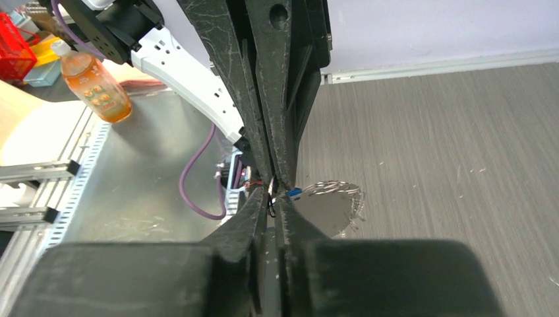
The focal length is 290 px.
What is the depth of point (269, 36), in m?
0.121
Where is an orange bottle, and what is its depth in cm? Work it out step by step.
Position in the image: (95, 87)
Edge pixels: (74, 93), (104, 68)
Span in pixels = sqrt((104 - 74)^2 + (93 - 68)^2) = 39 px
True span: about 8.3 cm
Depth = focal length * true span / span in pixels = 290 * 8.3 / 39 = 61.7 cm
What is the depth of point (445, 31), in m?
0.629
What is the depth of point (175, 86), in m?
0.419
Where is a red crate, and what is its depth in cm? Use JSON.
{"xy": [18, 59], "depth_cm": 225.1}
